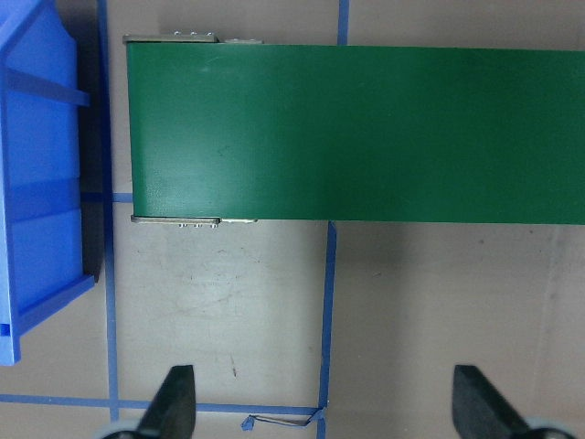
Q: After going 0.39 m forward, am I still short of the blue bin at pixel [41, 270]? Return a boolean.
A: false
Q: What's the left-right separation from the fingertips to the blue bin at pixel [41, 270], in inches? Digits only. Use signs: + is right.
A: -9.5
